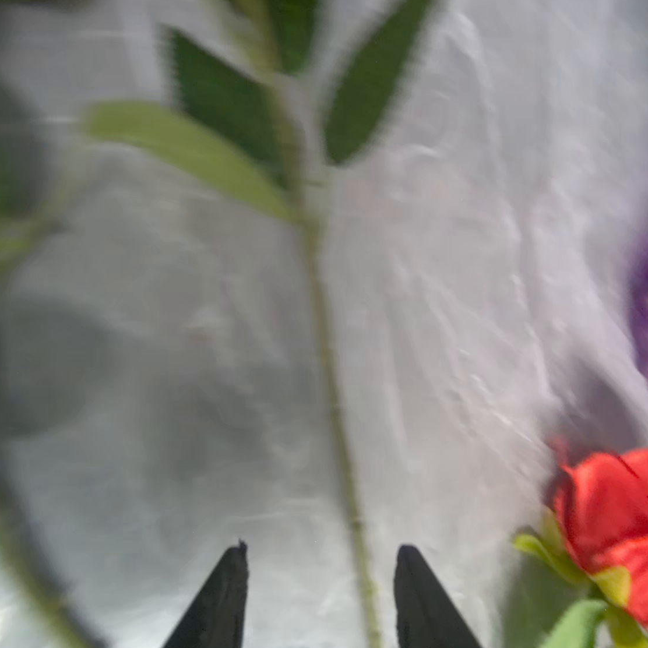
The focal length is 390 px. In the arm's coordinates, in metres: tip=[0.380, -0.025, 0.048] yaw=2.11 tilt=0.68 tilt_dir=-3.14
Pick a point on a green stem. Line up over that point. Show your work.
Green stem: pixel (333, 387)
Spot straight below the gripper: (278, 527)
Offset right in the picture ≈ 0.018 m
Offset up in the picture ≈ 0.043 m
Picture right, in the arm's axes = (cos(yaw), sin(yaw)) = (cos(2.11), sin(2.11)) = (-0.513, 0.858)
Picture up, in the arm's axes = (-sin(yaw), cos(yaw)) = (-0.858, -0.513)
Move = offset right · picture right + offset up · picture up = 0.018 · (-0.513, 0.858) + 0.043 · (-0.858, -0.513) = (-0.046, -0.007) m
Goal = tip + move = (0.380, -0.025) + (-0.046, -0.007) = (0.334, -0.032) m
Length of the move = √((-0.046)² + (-0.007)²) = 0.047 m
Already lined up (within 0.02 m)? 0.047 ≥ 0.02, so no
